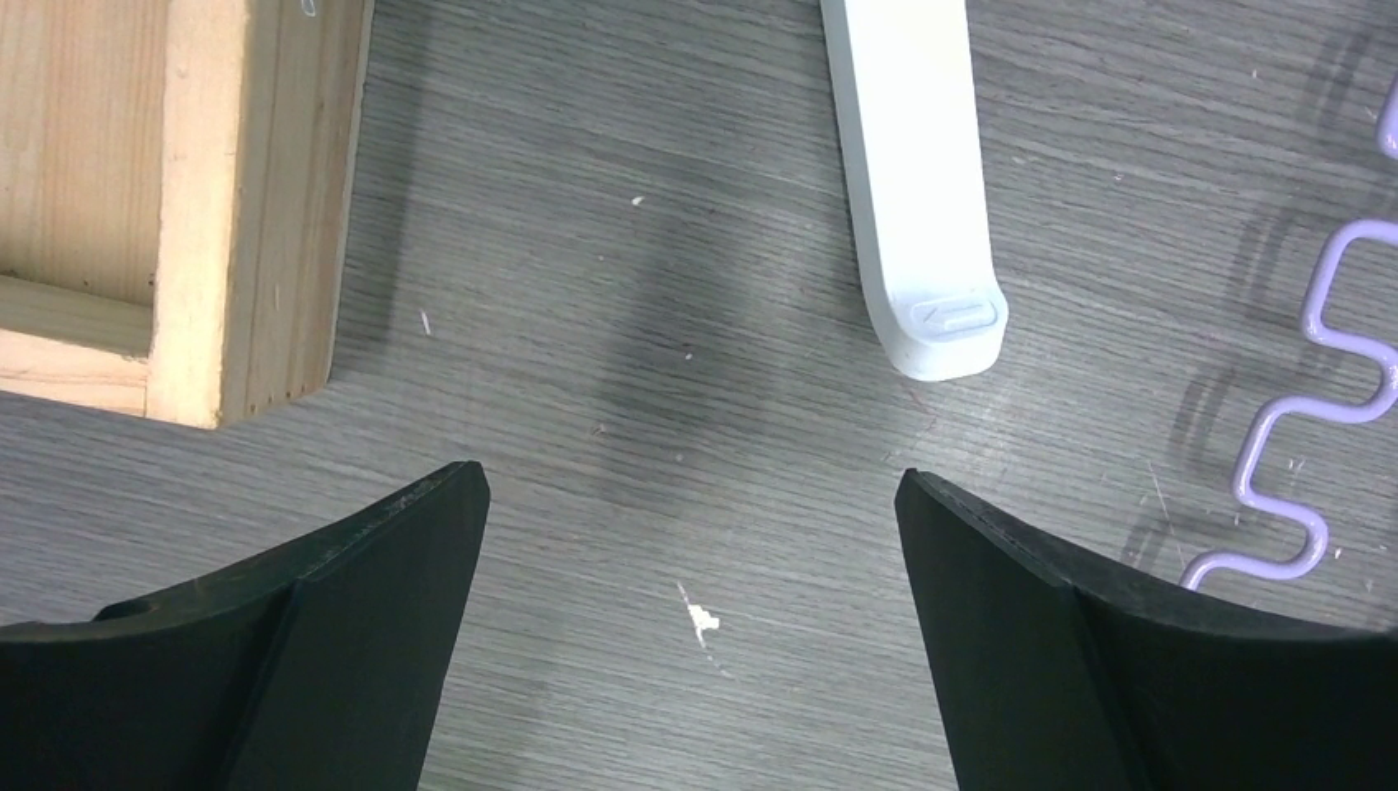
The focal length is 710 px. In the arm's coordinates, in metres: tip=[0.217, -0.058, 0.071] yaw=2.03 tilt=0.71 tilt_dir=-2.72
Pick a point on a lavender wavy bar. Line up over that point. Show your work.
Lavender wavy bar: pixel (1370, 229)
Going straight down, the gripper lands at: (683, 427)
Offset right in the image ≈ 0.174 m
Offset up in the image ≈ 0.056 m
Image right, in the arm's axes = (cos(yaw), sin(yaw)) = (cos(2.03), sin(2.03)) = (-0.443, 0.896)
Image up, in the arm's axes = (-sin(yaw), cos(yaw)) = (-0.896, -0.443)
Move = offset right · image right + offset up · image up = 0.174 · (-0.443, 0.896) + 0.056 · (-0.896, -0.443) = (-0.127, 0.131) m
Target = tip + move = (0.217, -0.058) + (-0.127, 0.131) = (0.090, 0.073) m
Length of the move = √((-0.127)² + 0.131²) = 0.182 m
Lined up before the move (within 0.02 m)? 0.182 ≥ 0.02, so no
